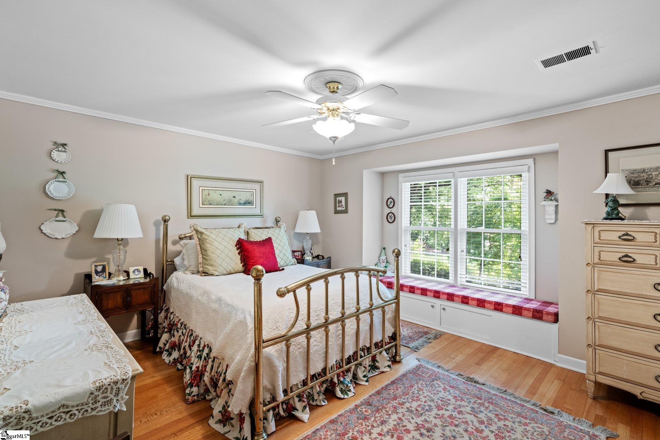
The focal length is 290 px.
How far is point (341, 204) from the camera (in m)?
4.789
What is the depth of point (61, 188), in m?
2.771
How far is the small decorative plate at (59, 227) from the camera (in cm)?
279.2
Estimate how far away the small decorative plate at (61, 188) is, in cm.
278.6
